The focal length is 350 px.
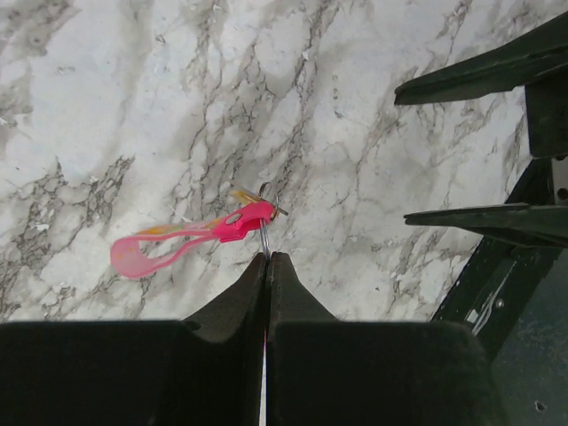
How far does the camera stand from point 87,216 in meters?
0.292

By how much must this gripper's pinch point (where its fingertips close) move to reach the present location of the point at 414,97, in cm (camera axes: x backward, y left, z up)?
(-1.0, -6.6, 7.4)

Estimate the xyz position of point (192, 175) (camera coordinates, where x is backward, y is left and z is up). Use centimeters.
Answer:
(-31.6, 8.6, 3.9)

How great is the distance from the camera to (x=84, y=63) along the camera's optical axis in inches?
10.99

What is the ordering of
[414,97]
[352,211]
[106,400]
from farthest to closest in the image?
1. [352,211]
2. [414,97]
3. [106,400]

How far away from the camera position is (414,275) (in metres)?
0.409

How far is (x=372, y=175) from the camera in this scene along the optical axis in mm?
375

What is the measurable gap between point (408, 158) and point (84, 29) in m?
0.330

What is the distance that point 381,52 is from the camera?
0.362m

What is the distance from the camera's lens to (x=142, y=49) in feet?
0.956

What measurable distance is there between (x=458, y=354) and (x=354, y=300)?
0.368m

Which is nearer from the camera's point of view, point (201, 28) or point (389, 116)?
point (201, 28)

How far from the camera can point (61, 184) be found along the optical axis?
0.931 feet

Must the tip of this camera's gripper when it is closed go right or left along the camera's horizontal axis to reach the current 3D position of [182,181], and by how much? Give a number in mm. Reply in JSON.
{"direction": "left", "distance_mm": 87}

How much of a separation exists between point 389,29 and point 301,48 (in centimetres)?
10.3

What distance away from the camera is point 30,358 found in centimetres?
3.1

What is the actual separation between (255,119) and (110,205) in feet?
0.492

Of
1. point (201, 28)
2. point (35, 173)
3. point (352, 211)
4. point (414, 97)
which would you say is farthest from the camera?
point (352, 211)

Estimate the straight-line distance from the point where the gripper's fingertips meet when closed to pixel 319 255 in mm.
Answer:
221

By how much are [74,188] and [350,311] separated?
0.967 feet

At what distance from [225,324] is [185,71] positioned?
28.5 centimetres

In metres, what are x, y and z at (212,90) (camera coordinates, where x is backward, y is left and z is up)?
(-0.313, 0.067, 0.115)

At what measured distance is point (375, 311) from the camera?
1.302ft

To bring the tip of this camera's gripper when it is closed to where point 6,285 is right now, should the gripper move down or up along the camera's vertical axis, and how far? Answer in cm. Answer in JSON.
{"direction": "down", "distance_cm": 3.6}

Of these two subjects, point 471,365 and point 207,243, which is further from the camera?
point 207,243

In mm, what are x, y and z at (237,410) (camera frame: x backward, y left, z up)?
(-63, 9, -35)
